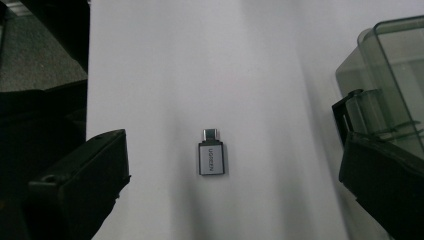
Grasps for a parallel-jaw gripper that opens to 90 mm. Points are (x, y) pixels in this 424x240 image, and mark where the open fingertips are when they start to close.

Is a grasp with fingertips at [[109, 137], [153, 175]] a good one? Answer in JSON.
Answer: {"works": false, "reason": "misses"}

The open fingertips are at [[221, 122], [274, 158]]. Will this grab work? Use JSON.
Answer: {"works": false, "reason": "slips"}

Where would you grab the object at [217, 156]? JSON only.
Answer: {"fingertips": [[180, 154], [243, 150]]}

